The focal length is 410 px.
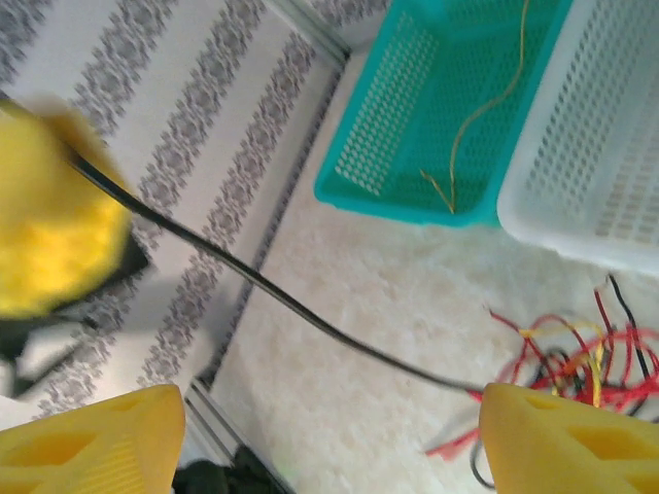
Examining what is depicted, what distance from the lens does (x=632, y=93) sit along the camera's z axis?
38.6cm

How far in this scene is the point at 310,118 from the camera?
85.7cm

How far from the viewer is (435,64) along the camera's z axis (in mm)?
596

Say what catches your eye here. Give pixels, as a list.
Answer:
- loose yellow wire (489, 104)

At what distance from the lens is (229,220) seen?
78.6 centimetres

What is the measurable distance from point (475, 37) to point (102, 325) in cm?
73.4

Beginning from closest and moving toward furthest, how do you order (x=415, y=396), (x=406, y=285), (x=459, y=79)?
(x=415, y=396) → (x=406, y=285) → (x=459, y=79)

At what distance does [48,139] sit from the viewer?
92mm

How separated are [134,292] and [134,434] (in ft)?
2.292

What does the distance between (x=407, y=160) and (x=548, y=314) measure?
290 mm

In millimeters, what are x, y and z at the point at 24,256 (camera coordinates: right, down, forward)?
(-79, 1, 104)

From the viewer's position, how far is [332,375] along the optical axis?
551 mm

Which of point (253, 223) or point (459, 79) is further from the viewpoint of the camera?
point (253, 223)

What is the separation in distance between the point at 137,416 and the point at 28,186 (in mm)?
60

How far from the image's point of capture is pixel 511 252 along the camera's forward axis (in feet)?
1.417

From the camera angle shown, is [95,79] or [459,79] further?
[95,79]

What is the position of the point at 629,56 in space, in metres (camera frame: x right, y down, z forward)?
(0.286, -0.186, 0.382)

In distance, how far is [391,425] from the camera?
461 mm
